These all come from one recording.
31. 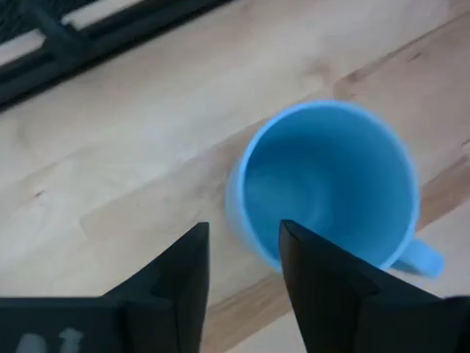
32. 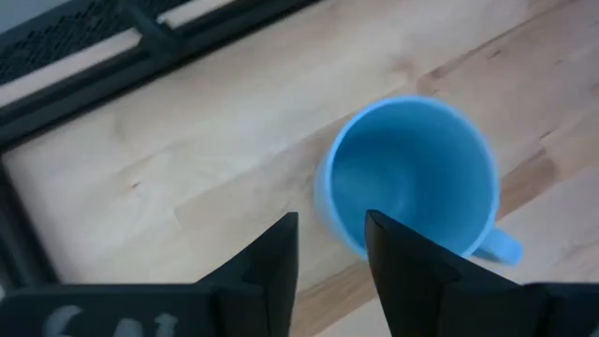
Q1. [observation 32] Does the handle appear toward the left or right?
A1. Right

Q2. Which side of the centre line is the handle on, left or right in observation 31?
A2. Right

